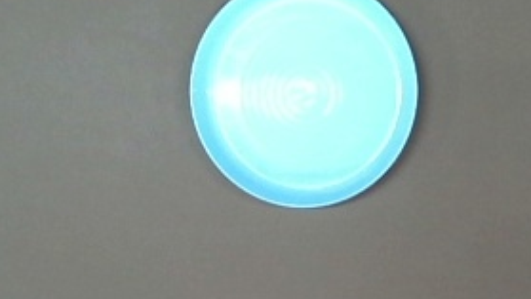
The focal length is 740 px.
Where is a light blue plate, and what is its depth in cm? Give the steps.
Location: (305, 73)
Edges: (191, 90), (417, 90)
Apparent span = 417 - 191 = 226 px
Actual span: about 18.5 cm
Depth = focal length * actual span / apparent span = 740 * 18.5 / 226 = 60.6 cm
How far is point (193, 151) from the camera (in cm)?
62.5
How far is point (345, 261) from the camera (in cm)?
62.8
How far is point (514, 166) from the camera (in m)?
0.606
